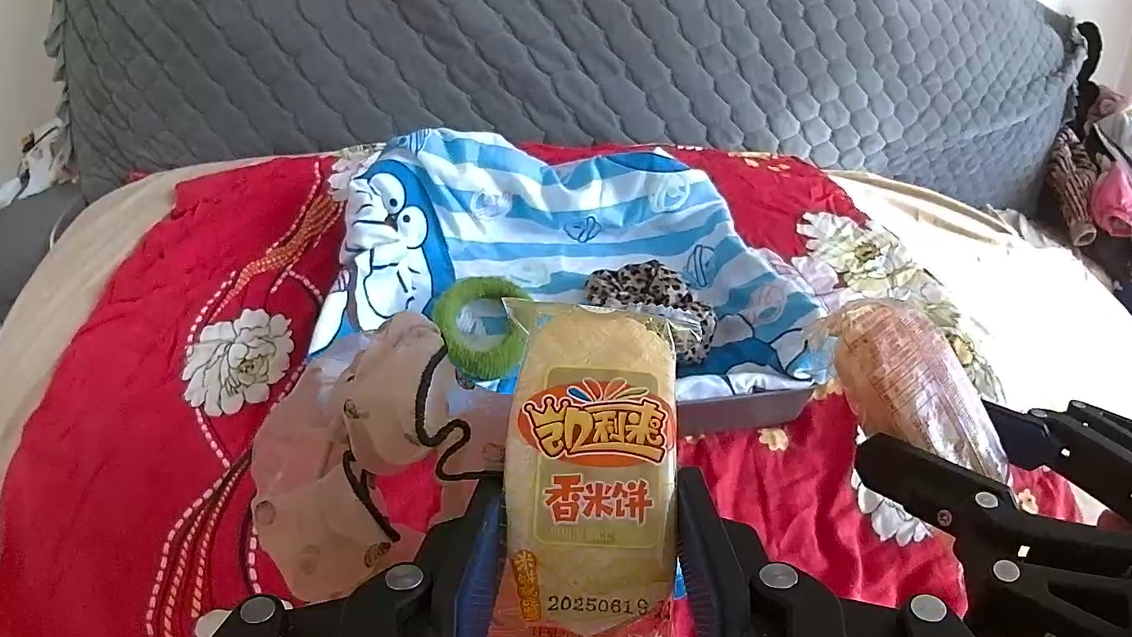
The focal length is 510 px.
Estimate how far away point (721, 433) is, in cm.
31.3
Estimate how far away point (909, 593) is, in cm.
23.5
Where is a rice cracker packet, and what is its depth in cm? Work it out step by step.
Position in the image: (593, 421)
Opposite edges: (505, 494), (674, 504)
Apparent size = sqrt((674 - 505)**2 + (504 - 494)**2) = 169 px
Physical size ~ 3.7 cm
Depth = focal length * physical size / apparent size = 510 * 3.7 / 169 = 11.2 cm
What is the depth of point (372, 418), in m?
0.103
